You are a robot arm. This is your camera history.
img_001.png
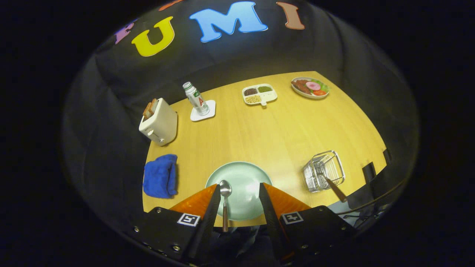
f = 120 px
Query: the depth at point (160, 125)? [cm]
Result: 37.2 cm.
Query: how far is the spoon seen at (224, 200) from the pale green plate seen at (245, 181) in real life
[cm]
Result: 8.4 cm.
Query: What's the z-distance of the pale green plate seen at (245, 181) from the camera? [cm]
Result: 31.2 cm.
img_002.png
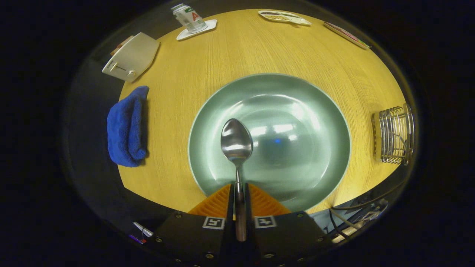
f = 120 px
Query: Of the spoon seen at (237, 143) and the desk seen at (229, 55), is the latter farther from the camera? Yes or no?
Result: Yes.
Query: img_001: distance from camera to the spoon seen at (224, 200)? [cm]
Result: 28.3 cm.
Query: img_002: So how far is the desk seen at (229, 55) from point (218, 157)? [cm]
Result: 19.9 cm.
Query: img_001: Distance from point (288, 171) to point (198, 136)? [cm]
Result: 36.4 cm.
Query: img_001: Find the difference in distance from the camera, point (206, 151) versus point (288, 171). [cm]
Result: 10.8 cm.
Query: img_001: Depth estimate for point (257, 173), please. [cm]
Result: 31.5 cm.
